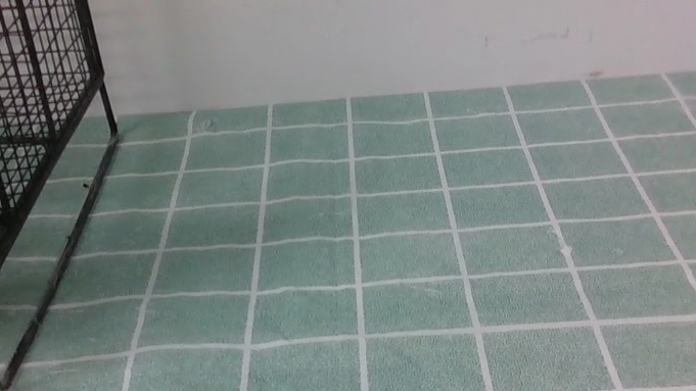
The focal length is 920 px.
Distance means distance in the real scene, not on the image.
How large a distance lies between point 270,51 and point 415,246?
0.19 m

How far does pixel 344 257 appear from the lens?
1.421 feet

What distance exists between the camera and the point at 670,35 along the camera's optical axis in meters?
0.57

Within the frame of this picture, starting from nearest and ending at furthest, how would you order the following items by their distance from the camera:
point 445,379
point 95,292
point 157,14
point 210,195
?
point 445,379 < point 95,292 < point 210,195 < point 157,14

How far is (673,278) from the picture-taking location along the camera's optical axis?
40.8 cm

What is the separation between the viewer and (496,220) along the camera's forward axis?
0.45 m

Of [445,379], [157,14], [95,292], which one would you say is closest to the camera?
[445,379]

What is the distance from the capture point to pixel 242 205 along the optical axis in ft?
1.56

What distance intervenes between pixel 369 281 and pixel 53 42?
0.23m

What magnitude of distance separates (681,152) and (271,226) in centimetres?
22.2

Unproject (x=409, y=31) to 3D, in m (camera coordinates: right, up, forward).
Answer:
(0.037, 0.098, 0.566)

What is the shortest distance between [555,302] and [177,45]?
0.943ft

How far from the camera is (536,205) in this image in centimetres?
46.3

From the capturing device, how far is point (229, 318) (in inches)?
15.67

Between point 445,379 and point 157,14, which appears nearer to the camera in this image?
point 445,379

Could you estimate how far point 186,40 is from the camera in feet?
1.84

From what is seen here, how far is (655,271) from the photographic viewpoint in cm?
41.3

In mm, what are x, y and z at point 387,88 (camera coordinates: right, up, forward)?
(25, 66, 583)

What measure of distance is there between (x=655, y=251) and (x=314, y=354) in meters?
0.17

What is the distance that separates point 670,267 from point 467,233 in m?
0.09

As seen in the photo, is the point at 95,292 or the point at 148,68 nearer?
the point at 95,292

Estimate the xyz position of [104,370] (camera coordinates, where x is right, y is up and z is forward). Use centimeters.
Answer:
(-9.9, -7.1, 37.2)

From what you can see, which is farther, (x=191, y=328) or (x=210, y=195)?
(x=210, y=195)
